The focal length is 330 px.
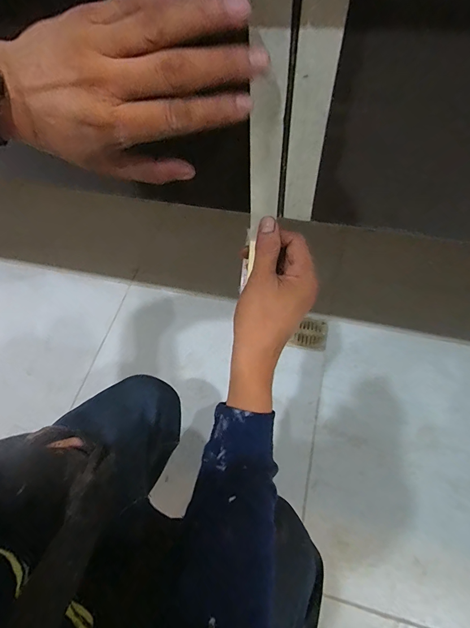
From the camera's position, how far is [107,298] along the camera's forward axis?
1.02m

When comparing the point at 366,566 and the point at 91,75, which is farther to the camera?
the point at 366,566

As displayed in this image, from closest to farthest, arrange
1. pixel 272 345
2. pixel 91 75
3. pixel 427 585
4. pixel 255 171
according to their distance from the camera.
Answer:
pixel 91 75, pixel 255 171, pixel 272 345, pixel 427 585

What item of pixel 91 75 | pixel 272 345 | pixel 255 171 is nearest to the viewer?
pixel 91 75

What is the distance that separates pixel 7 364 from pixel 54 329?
0.15 meters

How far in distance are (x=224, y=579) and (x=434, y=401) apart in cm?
71.5

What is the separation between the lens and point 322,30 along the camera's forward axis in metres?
0.19

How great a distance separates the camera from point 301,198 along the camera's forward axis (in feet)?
0.94

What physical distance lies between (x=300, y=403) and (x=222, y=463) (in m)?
0.55

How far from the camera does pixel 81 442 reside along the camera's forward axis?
374 mm

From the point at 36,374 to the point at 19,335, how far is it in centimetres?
16.9

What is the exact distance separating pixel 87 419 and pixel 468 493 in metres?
0.77

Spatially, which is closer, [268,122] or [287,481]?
[268,122]

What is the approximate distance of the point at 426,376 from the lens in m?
0.83

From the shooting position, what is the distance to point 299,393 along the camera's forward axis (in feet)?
2.70

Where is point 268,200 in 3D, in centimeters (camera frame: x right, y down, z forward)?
(2.9, -10.0, 29.7)

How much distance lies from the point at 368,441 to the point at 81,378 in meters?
0.74

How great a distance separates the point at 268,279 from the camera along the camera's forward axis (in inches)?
11.80

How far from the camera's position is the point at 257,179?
0.915ft

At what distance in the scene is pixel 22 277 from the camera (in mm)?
1131

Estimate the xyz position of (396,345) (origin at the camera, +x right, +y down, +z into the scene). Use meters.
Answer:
(0.422, 0.083, 0.872)

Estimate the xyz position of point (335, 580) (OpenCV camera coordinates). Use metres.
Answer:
(0.191, 0.507, 0.638)

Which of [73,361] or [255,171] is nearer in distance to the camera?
[255,171]
